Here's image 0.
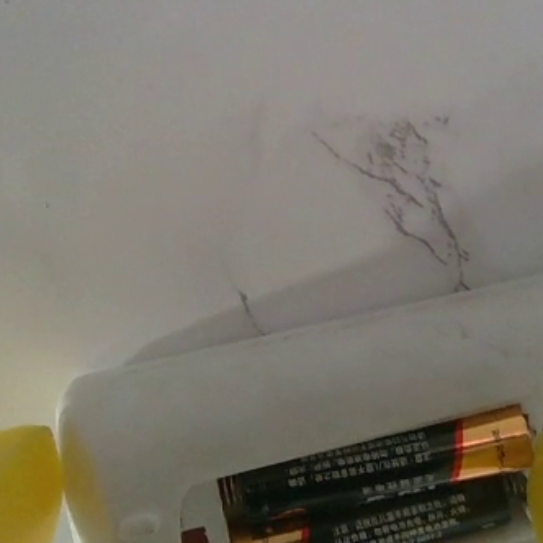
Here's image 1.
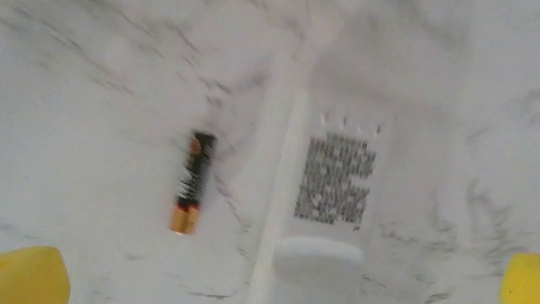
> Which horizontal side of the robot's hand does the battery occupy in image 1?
left
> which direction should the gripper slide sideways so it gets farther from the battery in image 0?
left
